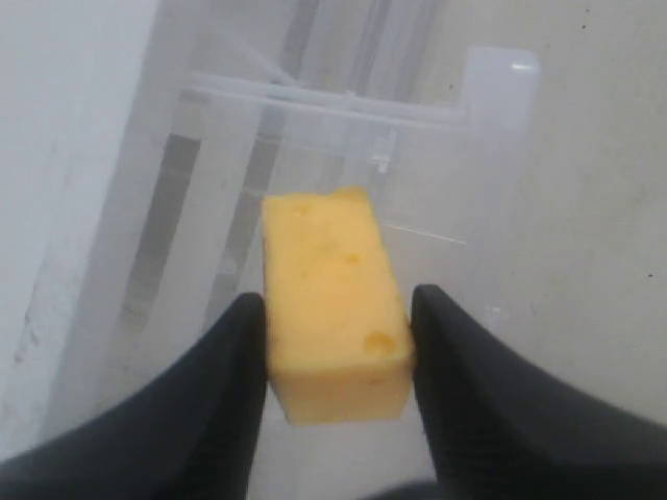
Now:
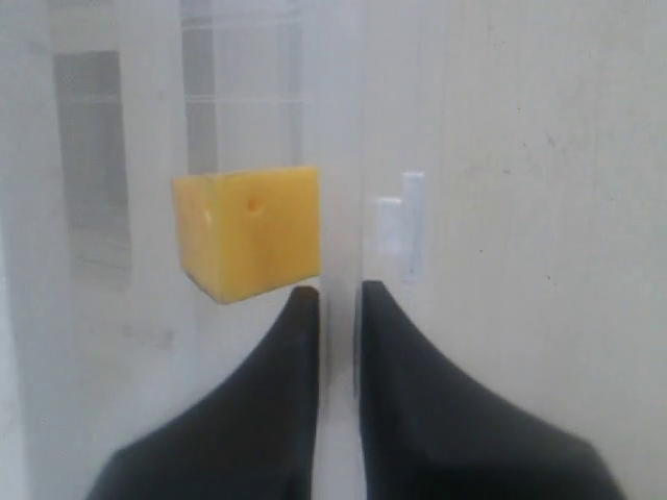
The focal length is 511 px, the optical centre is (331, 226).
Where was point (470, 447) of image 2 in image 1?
on the gripper
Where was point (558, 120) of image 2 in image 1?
[542, 293]
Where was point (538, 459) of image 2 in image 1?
on the gripper
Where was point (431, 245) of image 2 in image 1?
hidden
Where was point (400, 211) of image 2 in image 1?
hidden
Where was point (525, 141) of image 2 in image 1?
[511, 302]
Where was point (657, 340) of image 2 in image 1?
out of view
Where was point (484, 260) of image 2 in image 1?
hidden
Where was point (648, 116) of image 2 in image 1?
[619, 314]
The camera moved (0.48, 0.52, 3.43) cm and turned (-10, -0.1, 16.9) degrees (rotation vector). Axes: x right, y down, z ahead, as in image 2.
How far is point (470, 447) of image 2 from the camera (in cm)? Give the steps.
Match in image 1: it moves with the camera, so can't triangulate
Depth by eye ≈ 6.0 cm
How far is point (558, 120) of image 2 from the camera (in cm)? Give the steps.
Match in image 1: (542, 293)
Lens distortion: small
Corrected for the turn = (542, 293) rotated by (10, 0.1, -16.9) degrees = (541, 140)
Parallax in y = 140 − 120 = 20 px
Pixels from centre = 140 − 226 = -86 px
Depth = (focal length × move down − pixels from centre × move ahead) / parallax = (511 × 0.52 − (-86) × 3.43) / 20 = (265.72 − (-294.98)) / 20 = 560.7 / 20 = 28.0 cm
